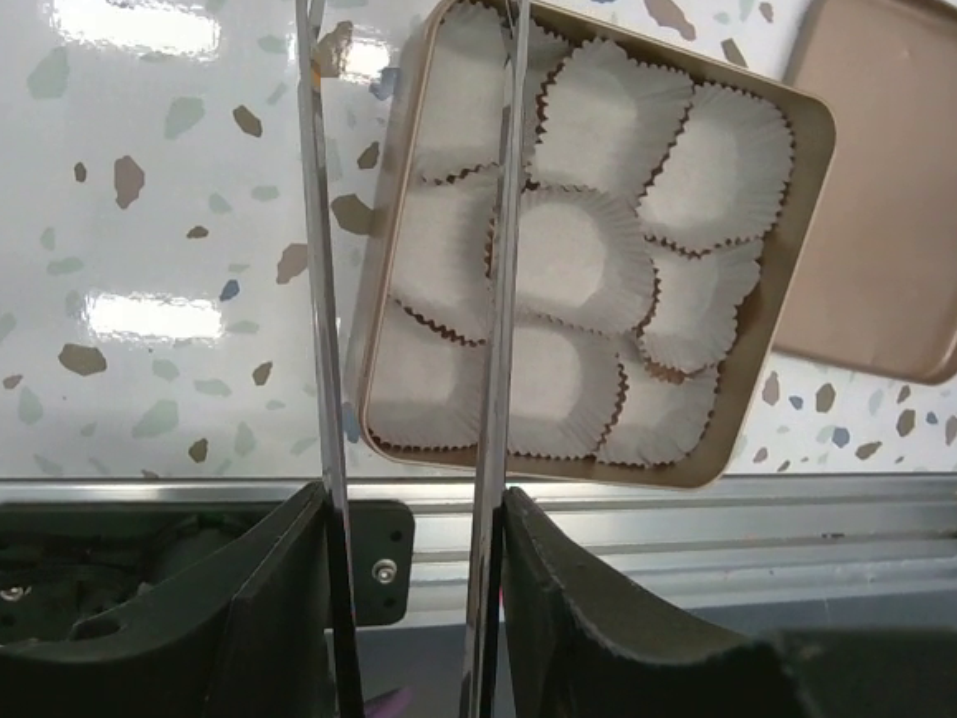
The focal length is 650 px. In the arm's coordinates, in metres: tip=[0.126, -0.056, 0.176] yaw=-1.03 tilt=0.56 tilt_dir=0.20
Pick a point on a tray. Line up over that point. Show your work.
Tray: at (878, 301)
Going straight down, the gripper lands at: (363, 353)
Offset right in the picture ~ 0.303 m
Offset up in the picture ~ 0.003 m
Picture right, in the arm's axes = (cos(yaw), sin(yaw)) = (cos(-1.03), sin(-1.03)) = (0.515, -0.857)
Picture up, in the arm's axes = (-sin(yaw), cos(yaw)) = (0.857, 0.515)
Move = offset right * picture right + offset up * picture up = 0.303 * (0.515, -0.857) + 0.003 * (0.857, 0.515) = (0.159, -0.258) m
Target = tip + move = (0.126, -0.056) + (0.159, -0.258) = (0.285, -0.314) m
Distance to move = sqrt(0.159**2 + (-0.258)**2) = 0.303 m
Lined up before moving (within 0.02 m)? 0.303 >= 0.02, so no
